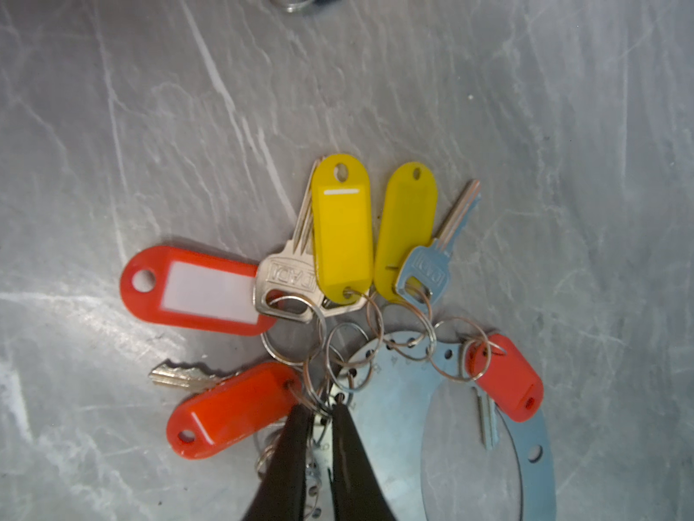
Along the camera's viewing axis, the surface at x=247, y=339 is 10.2 centimeters out.
From the lens, the surface at x=361, y=145 is about 10.5 centimeters away.
For the surface at x=73, y=334 versus the surface at x=606, y=153, the deeper object is the surface at x=606, y=153.
Straight-line distance, the keys seen at x=287, y=279 to the surface at x=247, y=339: 2.5 centimeters.
Checking the surface at x=423, y=193 against the surface at x=155, y=117, the one with less depth is the surface at x=155, y=117.
The range from the camera to the keys seen at x=287, y=279 is 10.1 centimeters.
The surface at x=423, y=193 and the surface at x=73, y=334 are 12.5 centimeters apart.
